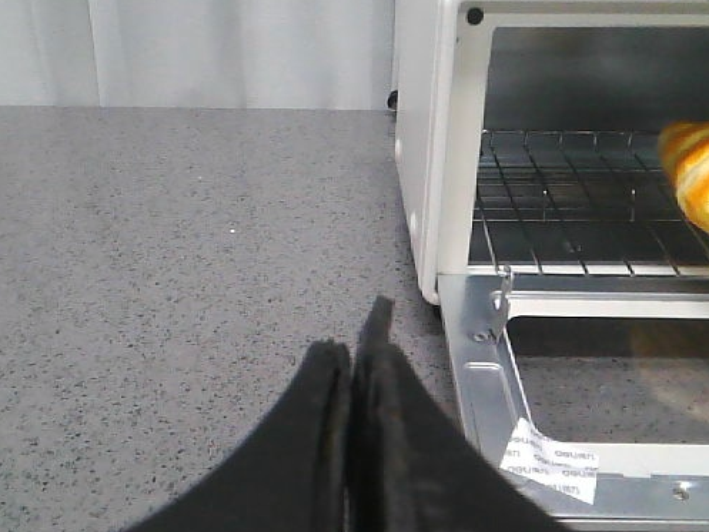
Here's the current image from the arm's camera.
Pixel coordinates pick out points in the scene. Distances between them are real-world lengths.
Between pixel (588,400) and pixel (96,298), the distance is 30.4 cm.
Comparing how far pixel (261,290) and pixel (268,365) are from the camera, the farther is pixel (261,290).
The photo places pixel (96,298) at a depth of 45.3 cm.
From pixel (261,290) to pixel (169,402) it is 11.1 cm.
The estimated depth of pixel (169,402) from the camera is 37.4 cm.
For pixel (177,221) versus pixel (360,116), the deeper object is pixel (360,116).
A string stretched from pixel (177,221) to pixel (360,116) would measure 27.7 cm.
